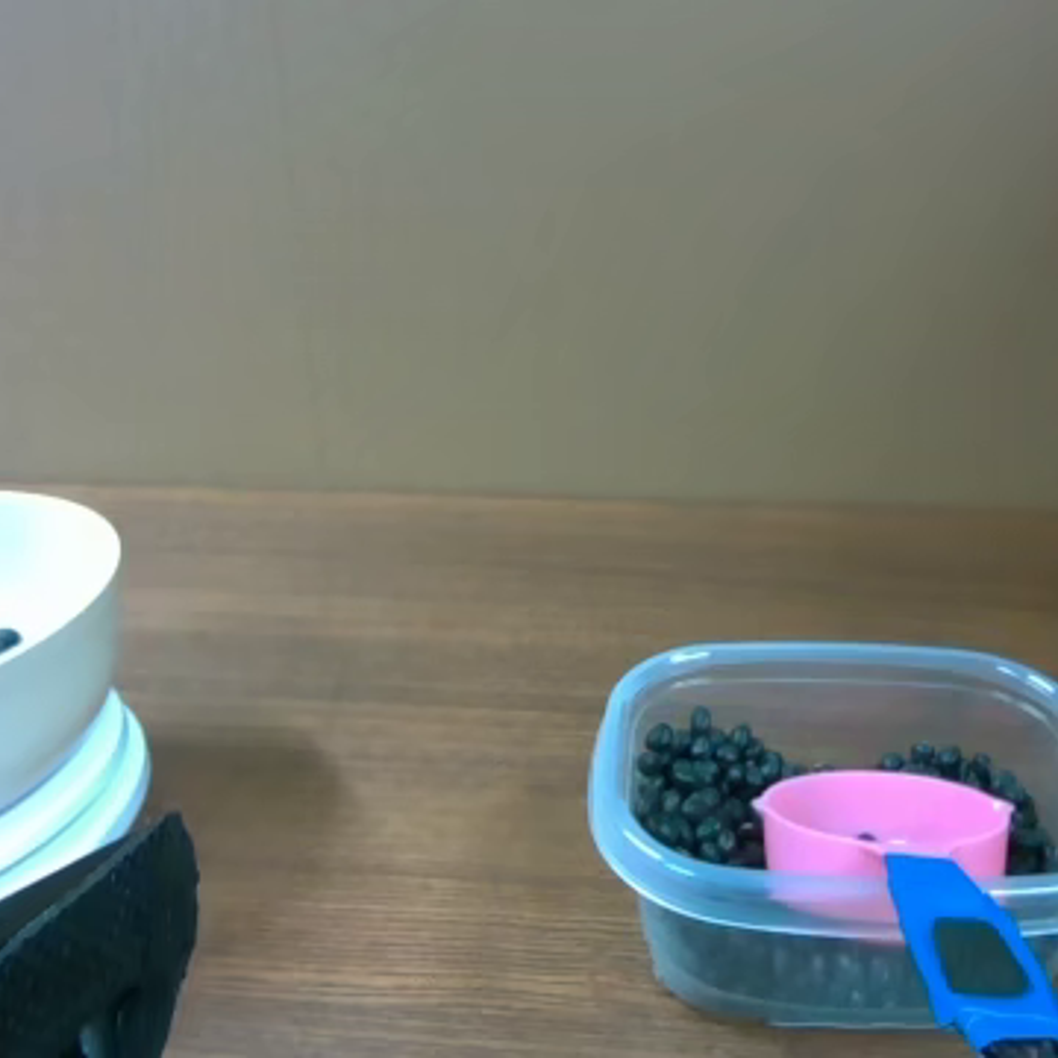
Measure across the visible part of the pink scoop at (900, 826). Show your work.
True size ≈ 7.0 cm
Edges: (761, 816), (1007, 835)
Size in pixels = √((1007 − 761)² + (835 − 816)²) = 247 px
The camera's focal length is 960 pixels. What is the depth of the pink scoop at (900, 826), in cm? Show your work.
Depth = focal length × true size / size in pixels = 960 × 7.0 / 247 = 27.2 cm
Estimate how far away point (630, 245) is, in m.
0.568
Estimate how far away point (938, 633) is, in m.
0.493
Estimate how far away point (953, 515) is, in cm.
62.7
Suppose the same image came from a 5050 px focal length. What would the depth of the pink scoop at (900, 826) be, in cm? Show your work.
Depth = focal length × true size / size in pixels = 5050 × 7.0 / 247 = 143.1 cm
